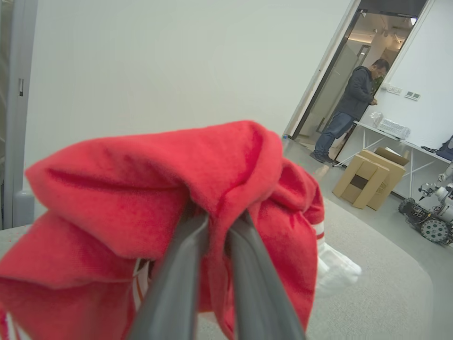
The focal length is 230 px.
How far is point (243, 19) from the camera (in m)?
0.666
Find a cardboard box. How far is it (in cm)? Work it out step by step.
Pixel: (365, 175)
Edge pixels: (349, 201), (373, 162)
Span in pixels = sqrt((373 - 349)^2 + (201 - 162)^2) = 46 px
Physical span ≈ 46.7 cm
Depth = focal length * physical span / span in pixels = 230 * 46.7 / 46 = 233.5 cm
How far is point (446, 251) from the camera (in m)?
2.223
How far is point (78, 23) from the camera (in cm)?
45.1
